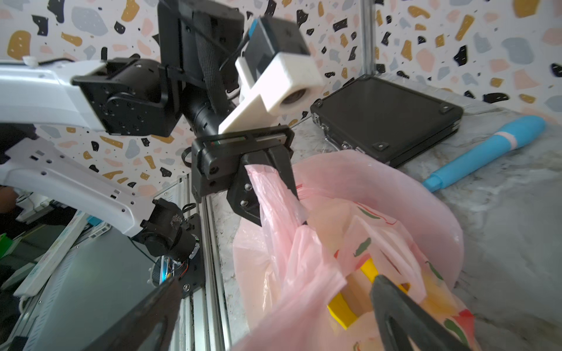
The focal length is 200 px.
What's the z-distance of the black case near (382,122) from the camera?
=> ~17.5 in
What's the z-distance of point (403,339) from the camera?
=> ~3.1 in
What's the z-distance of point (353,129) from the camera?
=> ~18.3 in
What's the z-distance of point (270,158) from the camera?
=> ~6.4 in
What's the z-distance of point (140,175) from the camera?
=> ~26.1 in
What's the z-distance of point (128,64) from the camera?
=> ~8.5 in
